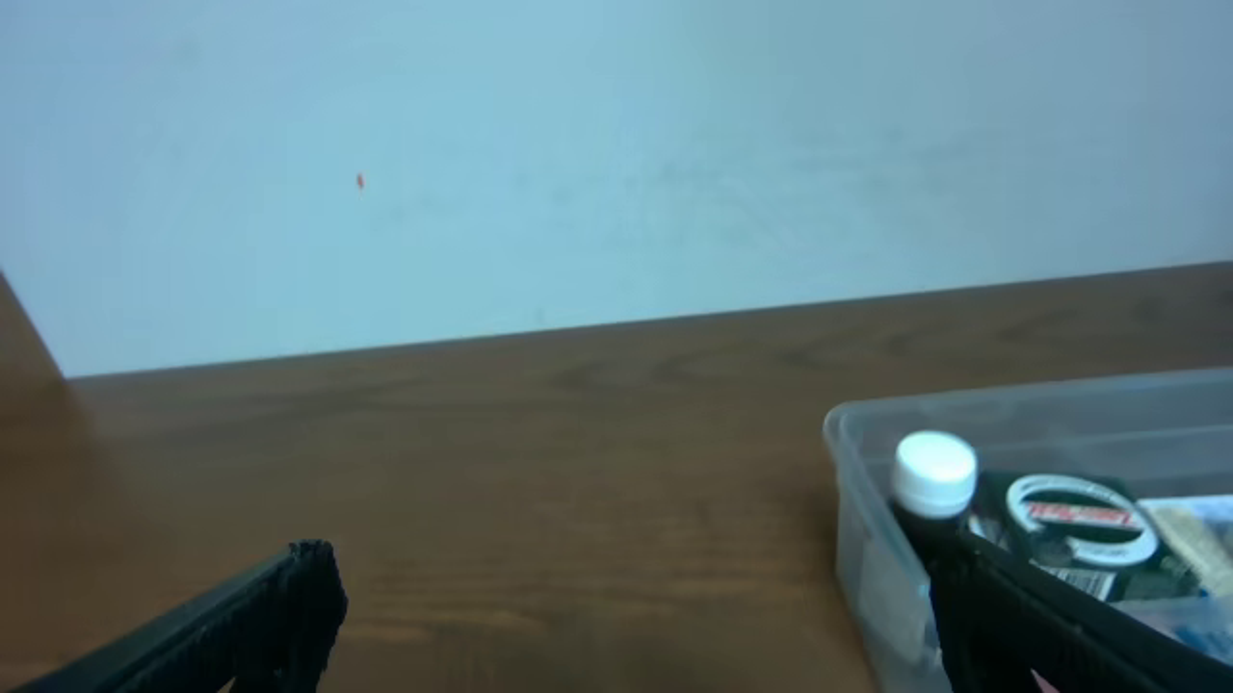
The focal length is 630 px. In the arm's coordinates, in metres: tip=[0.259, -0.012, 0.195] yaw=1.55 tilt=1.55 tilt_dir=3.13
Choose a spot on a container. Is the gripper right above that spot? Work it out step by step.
Container: pixel (1137, 430)
Going straight down, the gripper lands: below the image
Offset right in the image ≈ 0.259 m
Offset up in the image ≈ 0.197 m
Image right, in the arm's axes = (cos(yaw), sin(yaw)) = (cos(1.55), sin(1.55)) = (0.021, 1.000)
Image up, in the arm's axes = (-sin(yaw), cos(yaw)) = (-1.000, 0.021)
Move = offset right × image right + offset up × image up = 0.259 × (0.021, 1.000) + 0.197 × (-1.000, 0.021) = (-0.192, 0.263) m
New position = tip + move = (0.259, -0.012) + (-0.192, 0.263) = (0.067, 0.251) m
Distance to move = √((-0.192)² + 0.263²) = 0.326 m
Lined up (within 0.02 m)? 0.326 ≥ 0.02, so no
